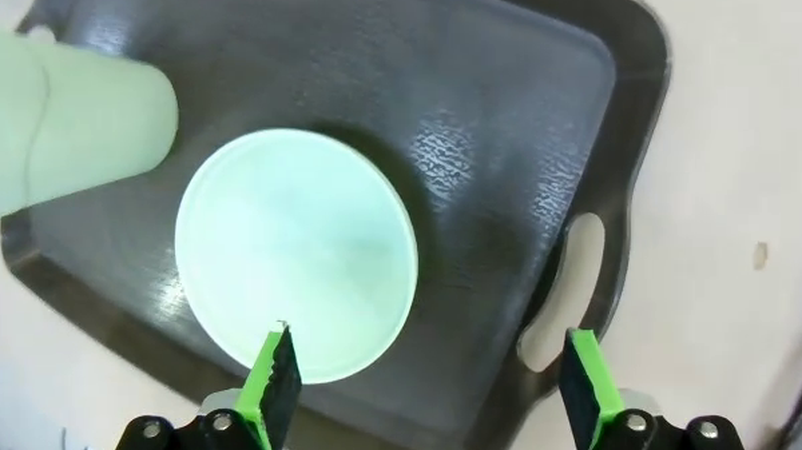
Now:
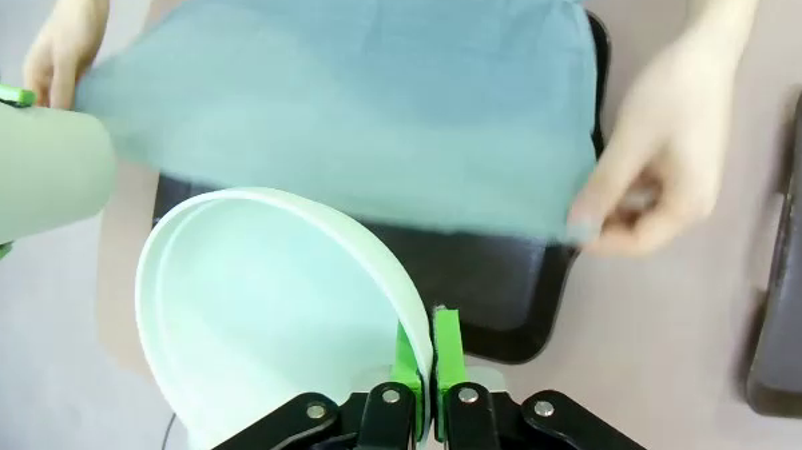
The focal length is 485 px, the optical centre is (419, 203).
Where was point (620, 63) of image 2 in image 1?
[672, 91]
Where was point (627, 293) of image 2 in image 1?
hidden
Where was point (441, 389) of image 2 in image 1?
on the gripper
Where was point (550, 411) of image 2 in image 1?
on the gripper
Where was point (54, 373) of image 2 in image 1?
out of view
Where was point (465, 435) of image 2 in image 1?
on the gripper
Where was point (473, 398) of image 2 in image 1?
on the gripper
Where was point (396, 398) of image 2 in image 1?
on the gripper
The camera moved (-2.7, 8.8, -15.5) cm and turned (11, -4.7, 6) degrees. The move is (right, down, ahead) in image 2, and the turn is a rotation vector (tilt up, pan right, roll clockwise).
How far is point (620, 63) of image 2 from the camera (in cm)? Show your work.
Match in image 1: (672, 91)
Lens distortion: too large to triangulate
Depth ≈ 37.0 cm
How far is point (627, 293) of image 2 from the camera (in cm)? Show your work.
Match in image 1: hidden, so can't triangulate
Depth ≈ 36.6 cm
